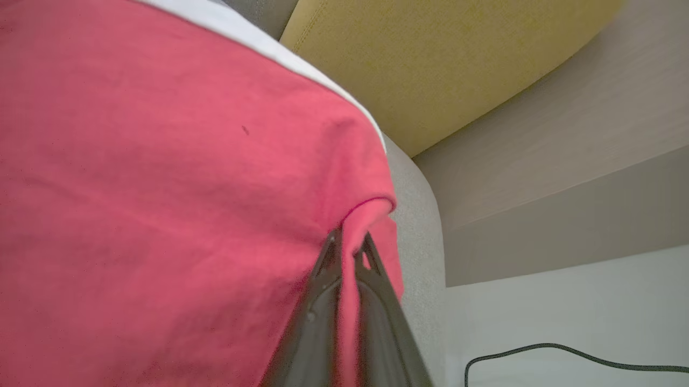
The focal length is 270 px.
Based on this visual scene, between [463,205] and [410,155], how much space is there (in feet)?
0.472

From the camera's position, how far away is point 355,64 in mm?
356

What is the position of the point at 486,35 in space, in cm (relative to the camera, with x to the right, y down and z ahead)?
(16.5, -21.1, 30.3)

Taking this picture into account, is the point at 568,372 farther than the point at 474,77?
Yes

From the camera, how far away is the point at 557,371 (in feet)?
1.417

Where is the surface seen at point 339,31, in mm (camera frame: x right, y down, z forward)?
(-7, -230, 328)

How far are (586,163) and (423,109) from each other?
0.214 meters

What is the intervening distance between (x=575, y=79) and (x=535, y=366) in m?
0.466

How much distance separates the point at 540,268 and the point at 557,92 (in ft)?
1.020

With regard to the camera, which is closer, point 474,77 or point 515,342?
point 474,77

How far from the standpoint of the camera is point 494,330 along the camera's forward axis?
1.760ft

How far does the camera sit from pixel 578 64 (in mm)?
337

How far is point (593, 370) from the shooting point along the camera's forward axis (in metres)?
0.397

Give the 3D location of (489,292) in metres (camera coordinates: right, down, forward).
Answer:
(0.315, 0.170, 0.577)

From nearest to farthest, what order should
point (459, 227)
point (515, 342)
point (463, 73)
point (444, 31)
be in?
1. point (444, 31)
2. point (463, 73)
3. point (459, 227)
4. point (515, 342)

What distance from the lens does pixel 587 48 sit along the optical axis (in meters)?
0.335

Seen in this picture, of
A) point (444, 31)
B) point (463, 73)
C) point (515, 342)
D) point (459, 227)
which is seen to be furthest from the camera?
point (515, 342)

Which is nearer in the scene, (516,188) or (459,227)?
(516,188)

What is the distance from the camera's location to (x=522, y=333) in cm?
49.7

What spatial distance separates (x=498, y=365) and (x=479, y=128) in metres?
0.449

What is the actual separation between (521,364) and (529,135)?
1.342ft

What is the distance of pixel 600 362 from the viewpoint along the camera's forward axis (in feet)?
1.282

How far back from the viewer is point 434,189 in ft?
1.501
